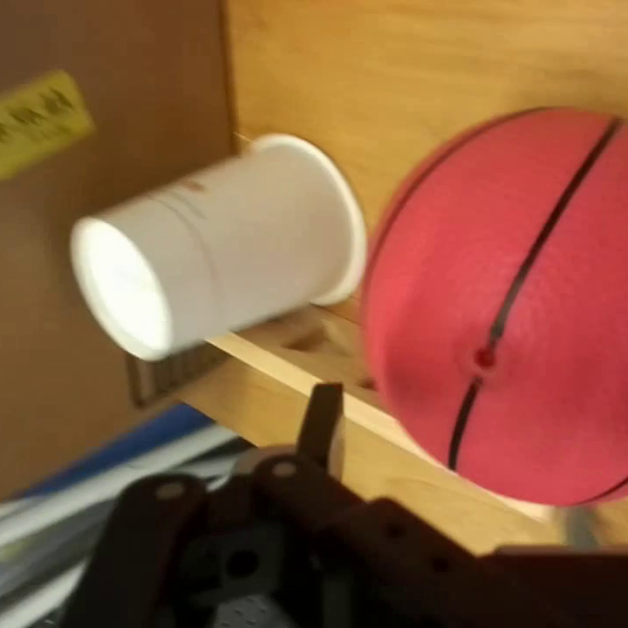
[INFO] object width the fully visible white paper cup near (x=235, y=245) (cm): 7.1
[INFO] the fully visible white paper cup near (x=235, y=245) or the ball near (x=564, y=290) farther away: fully visible white paper cup
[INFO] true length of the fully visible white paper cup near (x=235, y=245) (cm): 12.9
